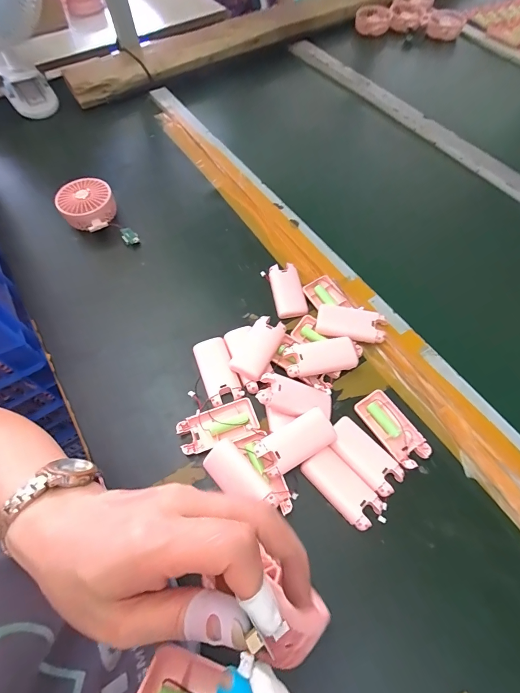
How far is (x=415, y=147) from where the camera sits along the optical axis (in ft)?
2.37

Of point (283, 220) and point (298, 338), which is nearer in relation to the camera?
point (298, 338)

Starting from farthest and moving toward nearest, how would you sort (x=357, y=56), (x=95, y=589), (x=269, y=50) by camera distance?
(x=357, y=56)
(x=269, y=50)
(x=95, y=589)

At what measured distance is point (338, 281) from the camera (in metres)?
0.52

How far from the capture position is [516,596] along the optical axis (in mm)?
345

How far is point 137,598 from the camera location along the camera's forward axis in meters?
0.16

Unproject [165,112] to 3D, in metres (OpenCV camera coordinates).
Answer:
(-0.199, -0.490, 0.720)

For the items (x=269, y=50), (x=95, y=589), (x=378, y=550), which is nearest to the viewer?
(x=95, y=589)

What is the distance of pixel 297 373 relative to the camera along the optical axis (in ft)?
1.45

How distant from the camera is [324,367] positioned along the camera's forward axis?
1.465ft

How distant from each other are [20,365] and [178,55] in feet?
2.42

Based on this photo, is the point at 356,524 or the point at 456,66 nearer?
the point at 356,524

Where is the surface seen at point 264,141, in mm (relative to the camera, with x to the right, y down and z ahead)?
(11, -529, 887)

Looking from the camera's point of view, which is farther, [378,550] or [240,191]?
[240,191]

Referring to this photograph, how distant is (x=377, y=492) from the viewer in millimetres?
387

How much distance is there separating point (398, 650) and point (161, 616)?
0.30 meters

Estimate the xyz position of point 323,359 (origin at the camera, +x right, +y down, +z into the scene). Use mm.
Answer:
(82, 17, 446)

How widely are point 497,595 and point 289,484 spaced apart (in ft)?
0.76

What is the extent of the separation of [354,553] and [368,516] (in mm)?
40

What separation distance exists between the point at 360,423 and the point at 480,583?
19.4 centimetres

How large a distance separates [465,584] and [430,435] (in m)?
0.15

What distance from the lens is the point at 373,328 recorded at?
0.46 meters

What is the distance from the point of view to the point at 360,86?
2.542 ft
